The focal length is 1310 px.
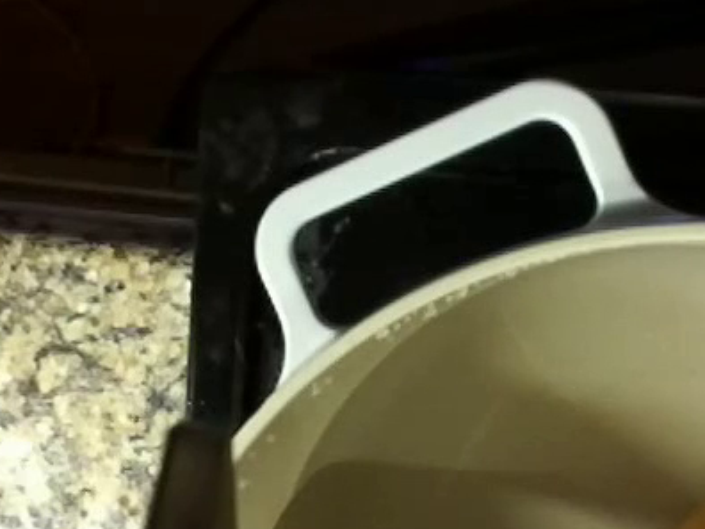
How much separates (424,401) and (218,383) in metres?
0.069

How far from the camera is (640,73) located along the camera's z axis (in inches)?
15.51

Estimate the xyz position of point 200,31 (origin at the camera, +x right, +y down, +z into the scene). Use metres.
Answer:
(-0.152, -0.232, 1.320)

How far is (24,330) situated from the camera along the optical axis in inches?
18.49

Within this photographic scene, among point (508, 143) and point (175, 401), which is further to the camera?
point (175, 401)

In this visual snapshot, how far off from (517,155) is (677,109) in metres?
0.047

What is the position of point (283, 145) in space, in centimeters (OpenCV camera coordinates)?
(-2.0, -3.4, 38.2)

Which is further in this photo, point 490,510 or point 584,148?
point 490,510

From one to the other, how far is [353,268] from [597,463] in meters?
0.092

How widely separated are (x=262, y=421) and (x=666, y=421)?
0.461ft

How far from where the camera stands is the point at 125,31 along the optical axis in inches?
52.44

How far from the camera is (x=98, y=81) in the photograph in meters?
1.342

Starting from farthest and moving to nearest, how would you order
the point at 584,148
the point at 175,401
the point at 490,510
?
the point at 175,401
the point at 490,510
the point at 584,148

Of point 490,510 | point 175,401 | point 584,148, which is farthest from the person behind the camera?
point 175,401

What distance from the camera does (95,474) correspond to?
0.471 metres

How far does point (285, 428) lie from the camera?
0.296 m

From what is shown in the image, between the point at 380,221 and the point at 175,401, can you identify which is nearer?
the point at 380,221

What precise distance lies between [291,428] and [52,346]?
7.40 inches

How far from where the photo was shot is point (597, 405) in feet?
1.198

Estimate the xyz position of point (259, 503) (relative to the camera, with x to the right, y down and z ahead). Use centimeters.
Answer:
(-2.3, 5.9, 31.9)

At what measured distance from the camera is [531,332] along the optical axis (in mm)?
358

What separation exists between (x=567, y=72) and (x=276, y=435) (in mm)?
163

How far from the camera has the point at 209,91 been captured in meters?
0.384
